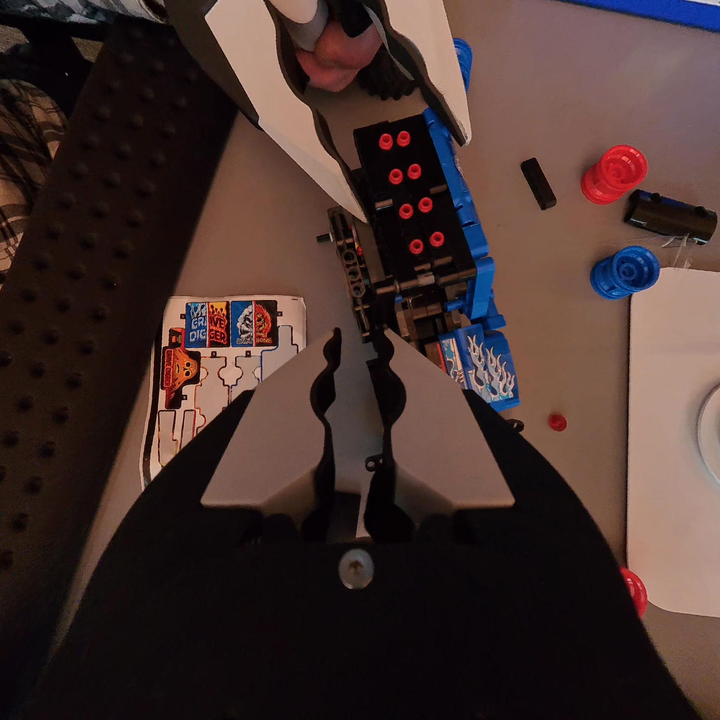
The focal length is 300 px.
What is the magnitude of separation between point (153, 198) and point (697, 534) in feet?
1.37

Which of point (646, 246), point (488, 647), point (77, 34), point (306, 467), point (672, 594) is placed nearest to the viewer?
point (488, 647)

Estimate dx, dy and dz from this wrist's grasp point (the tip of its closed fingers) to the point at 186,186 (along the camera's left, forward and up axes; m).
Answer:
(0.120, 0.055, 0.104)

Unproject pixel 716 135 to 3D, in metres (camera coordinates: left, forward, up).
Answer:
(-0.270, 0.229, 0.170)

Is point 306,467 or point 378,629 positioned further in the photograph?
point 306,467

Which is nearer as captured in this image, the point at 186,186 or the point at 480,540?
the point at 480,540

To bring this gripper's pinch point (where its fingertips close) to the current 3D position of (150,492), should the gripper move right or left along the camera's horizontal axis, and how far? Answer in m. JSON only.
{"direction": "left", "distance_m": 0.045}

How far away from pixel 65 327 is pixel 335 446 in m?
0.19

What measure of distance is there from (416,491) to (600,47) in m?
0.37

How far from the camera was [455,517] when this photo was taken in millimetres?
62

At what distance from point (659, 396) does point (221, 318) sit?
30.6 cm

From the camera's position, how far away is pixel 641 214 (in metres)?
0.21

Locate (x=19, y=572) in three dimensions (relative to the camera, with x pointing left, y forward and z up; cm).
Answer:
(19.6, 17.4, -12.2)

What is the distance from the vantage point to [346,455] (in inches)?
8.01

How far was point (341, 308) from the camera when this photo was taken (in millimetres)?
214

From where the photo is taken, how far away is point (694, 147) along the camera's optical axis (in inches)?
8.96

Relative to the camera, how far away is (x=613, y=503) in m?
0.20

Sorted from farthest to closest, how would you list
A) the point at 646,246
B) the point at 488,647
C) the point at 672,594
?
the point at 646,246 > the point at 672,594 > the point at 488,647

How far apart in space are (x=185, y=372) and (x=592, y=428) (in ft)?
0.92

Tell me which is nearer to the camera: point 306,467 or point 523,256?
point 306,467

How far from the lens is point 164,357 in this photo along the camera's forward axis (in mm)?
209

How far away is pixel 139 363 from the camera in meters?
0.20

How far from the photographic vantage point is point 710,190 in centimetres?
22.4

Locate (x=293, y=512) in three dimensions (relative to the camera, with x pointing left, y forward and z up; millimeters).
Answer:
(15, 68, -34)

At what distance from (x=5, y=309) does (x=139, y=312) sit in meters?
0.08

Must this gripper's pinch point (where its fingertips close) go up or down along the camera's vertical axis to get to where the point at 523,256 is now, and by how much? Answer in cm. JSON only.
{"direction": "up", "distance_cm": 6.0}

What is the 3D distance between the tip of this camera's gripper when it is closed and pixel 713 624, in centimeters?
29.3
